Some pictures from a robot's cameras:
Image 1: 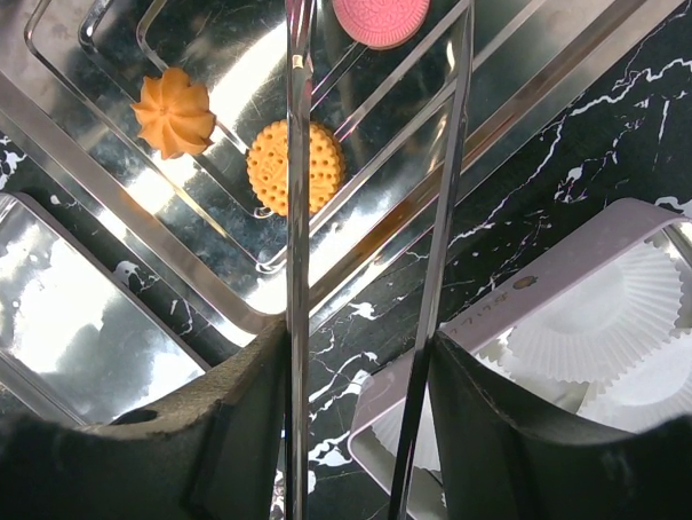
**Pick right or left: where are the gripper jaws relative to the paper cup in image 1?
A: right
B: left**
B: left

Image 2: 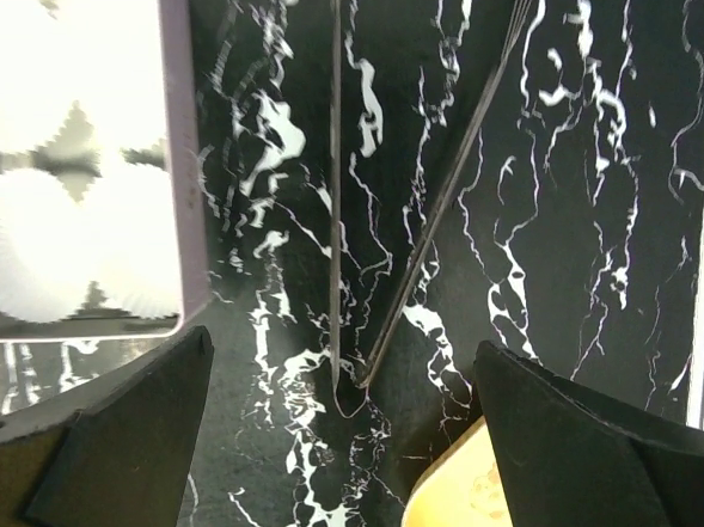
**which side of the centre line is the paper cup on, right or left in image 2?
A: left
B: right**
A: left

